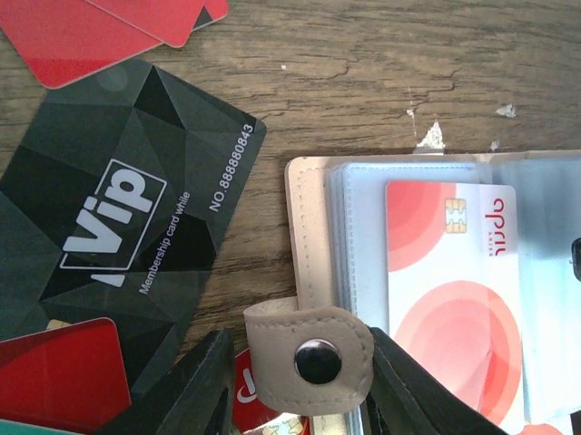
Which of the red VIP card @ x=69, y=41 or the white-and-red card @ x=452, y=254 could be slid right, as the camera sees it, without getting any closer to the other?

the white-and-red card

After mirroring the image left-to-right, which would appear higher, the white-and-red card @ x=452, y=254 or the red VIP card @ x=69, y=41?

the red VIP card

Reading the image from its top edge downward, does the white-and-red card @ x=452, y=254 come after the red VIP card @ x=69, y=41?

yes

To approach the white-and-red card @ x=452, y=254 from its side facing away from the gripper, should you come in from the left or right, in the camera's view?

right

